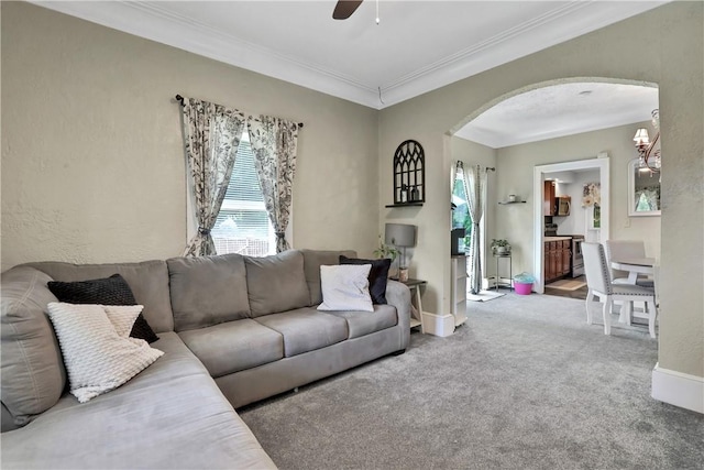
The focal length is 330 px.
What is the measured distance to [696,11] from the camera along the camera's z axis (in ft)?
7.00

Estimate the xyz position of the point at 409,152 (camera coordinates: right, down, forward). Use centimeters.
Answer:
(72, -103, 406)

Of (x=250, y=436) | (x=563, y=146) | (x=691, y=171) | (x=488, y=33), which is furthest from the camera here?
(x=563, y=146)

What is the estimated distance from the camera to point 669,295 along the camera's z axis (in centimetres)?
225

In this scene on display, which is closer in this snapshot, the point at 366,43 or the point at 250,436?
the point at 250,436

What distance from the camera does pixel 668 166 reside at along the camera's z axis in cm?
225

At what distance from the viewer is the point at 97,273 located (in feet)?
7.46

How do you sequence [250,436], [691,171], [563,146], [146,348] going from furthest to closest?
[563,146], [691,171], [146,348], [250,436]

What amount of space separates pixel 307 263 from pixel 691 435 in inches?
117

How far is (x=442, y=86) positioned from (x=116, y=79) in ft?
10.2

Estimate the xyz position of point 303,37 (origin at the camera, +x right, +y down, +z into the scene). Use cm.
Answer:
(-45, -181, 299)

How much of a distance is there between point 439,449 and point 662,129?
261 centimetres

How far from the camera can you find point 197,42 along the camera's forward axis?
2885 millimetres

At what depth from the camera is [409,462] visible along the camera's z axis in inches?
67.6

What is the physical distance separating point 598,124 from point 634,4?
11.6ft

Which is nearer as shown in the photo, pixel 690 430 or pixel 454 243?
pixel 690 430

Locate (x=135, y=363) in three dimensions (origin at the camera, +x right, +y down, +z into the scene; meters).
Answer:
(-1.10, 0.65, 1.66)

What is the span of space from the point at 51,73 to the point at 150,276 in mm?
1620

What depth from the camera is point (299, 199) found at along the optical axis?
12.0 feet

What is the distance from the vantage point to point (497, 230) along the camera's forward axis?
263 inches

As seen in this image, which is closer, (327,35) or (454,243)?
(327,35)

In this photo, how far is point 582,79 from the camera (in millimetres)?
2676

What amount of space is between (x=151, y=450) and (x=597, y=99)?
18.8 feet
